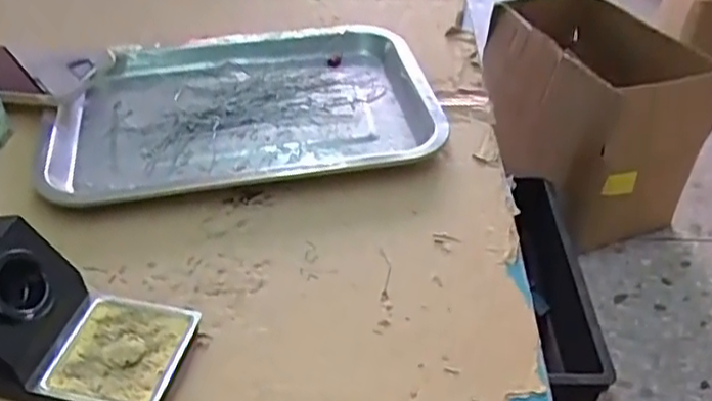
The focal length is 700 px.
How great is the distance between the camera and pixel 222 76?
0.625m

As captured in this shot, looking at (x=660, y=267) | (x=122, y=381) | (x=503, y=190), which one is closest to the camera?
(x=122, y=381)

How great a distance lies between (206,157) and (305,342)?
0.191 m

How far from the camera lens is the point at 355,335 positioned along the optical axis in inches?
16.40

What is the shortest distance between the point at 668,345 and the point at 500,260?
3.364 ft

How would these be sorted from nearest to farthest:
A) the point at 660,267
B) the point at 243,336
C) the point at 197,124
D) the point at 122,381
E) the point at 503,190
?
1. the point at 122,381
2. the point at 243,336
3. the point at 503,190
4. the point at 197,124
5. the point at 660,267

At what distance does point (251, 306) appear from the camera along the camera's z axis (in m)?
0.436

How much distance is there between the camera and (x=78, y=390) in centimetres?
37.0

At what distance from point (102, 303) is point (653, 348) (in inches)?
46.40

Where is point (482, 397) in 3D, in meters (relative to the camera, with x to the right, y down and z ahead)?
(0.069, 0.108, 0.383)

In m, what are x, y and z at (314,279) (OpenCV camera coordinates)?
(-0.027, 0.051, 0.449)

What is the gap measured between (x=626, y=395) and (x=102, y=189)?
105.5cm

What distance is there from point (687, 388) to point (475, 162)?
37.60 inches

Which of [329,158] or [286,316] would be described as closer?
[286,316]

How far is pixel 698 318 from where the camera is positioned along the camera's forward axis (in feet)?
4.545

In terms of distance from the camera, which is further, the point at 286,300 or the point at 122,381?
the point at 286,300

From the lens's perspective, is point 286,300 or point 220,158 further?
point 220,158

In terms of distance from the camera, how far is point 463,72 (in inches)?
24.76

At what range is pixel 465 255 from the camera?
46.7cm

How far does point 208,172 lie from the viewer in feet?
1.730

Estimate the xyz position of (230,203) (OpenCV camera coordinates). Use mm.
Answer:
(-91, 2, 504)

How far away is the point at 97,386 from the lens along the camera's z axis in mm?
373

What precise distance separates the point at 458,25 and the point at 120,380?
0.458 m
